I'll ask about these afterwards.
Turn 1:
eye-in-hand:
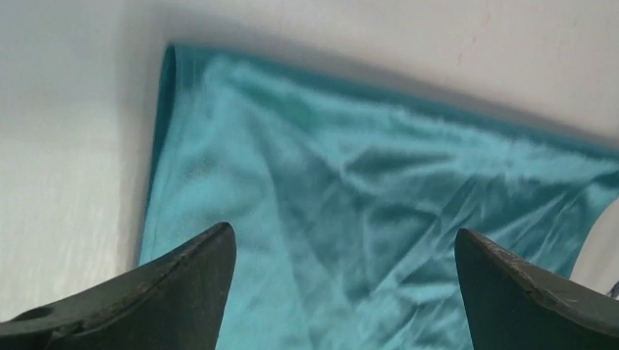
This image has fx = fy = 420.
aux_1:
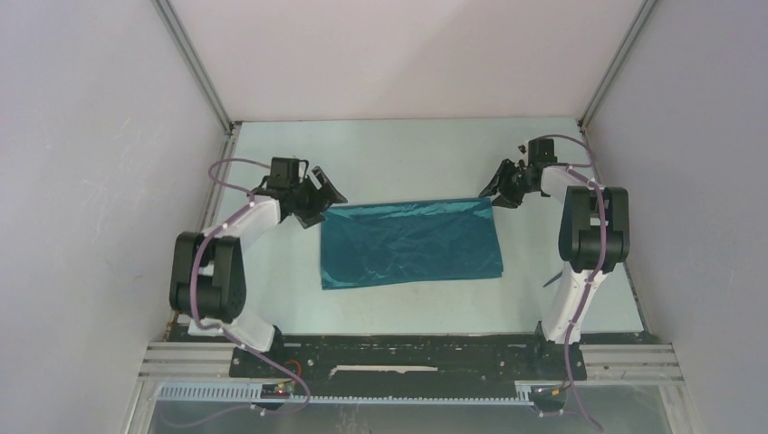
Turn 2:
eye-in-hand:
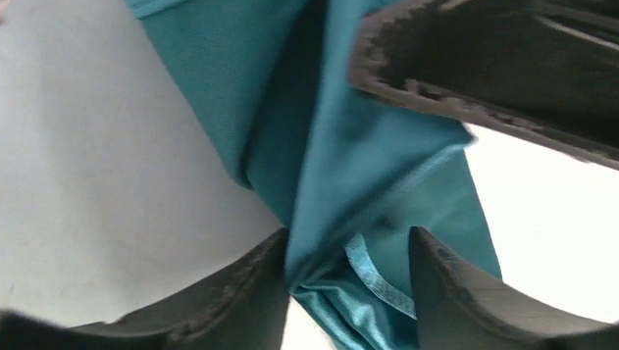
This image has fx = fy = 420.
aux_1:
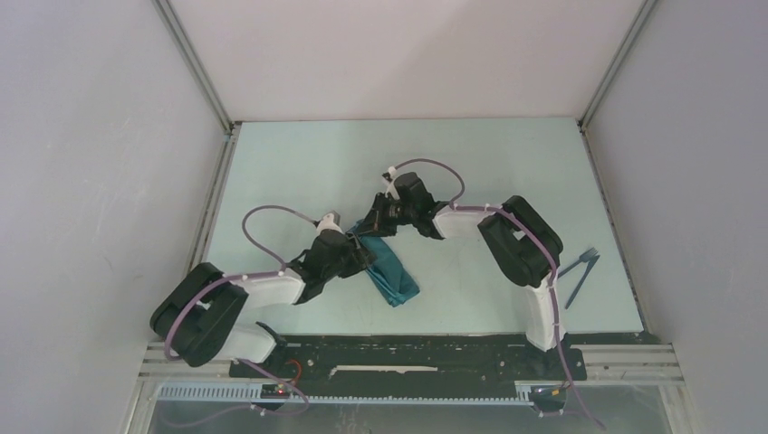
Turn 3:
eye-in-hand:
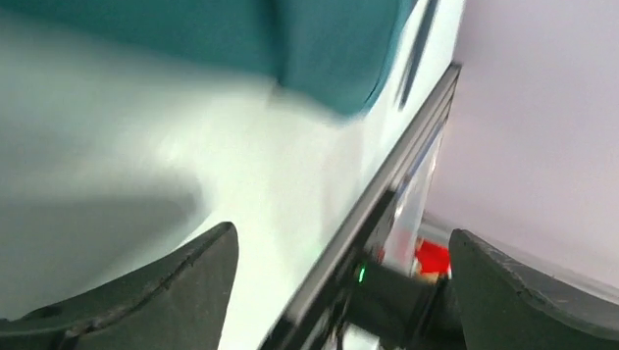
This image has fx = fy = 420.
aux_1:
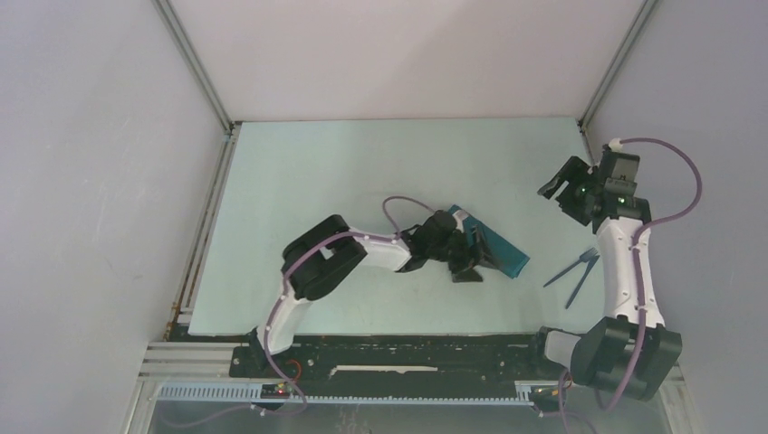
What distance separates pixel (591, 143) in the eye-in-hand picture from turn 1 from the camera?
Maybe 14.8 inches.
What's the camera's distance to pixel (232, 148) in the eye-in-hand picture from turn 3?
Roughly 5.8 inches from the viewpoint.
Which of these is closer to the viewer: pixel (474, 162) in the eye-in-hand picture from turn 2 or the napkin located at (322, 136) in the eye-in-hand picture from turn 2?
The napkin located at (322, 136) in the eye-in-hand picture from turn 2.
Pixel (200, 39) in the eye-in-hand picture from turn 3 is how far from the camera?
3.6 inches or so.
